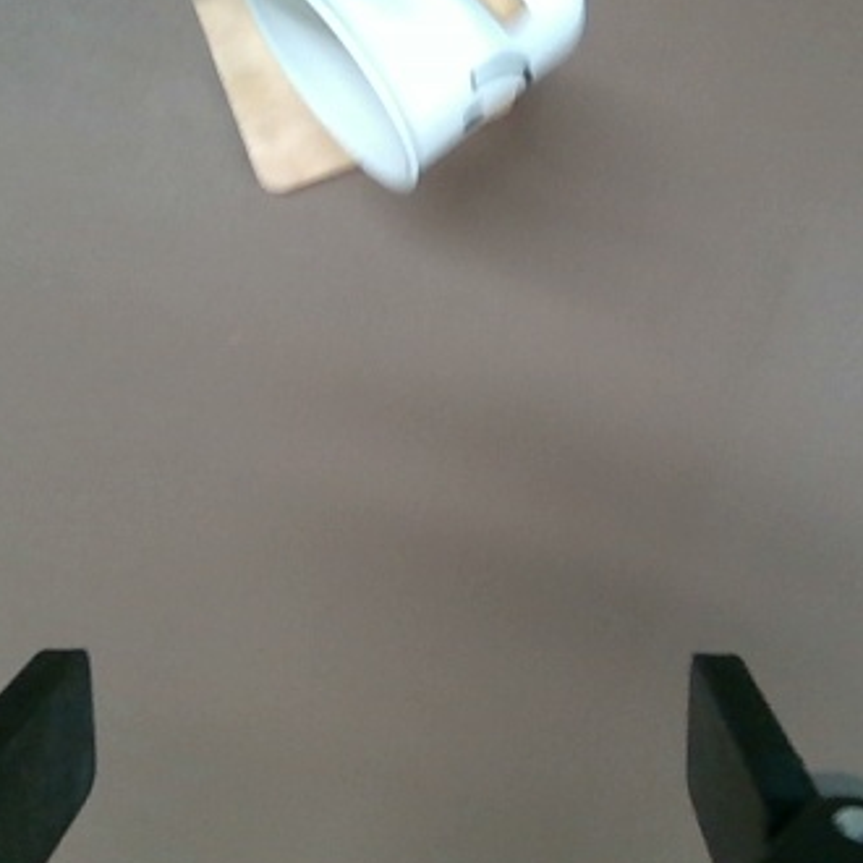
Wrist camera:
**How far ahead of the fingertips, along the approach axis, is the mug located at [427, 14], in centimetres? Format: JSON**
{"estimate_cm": 16.3}

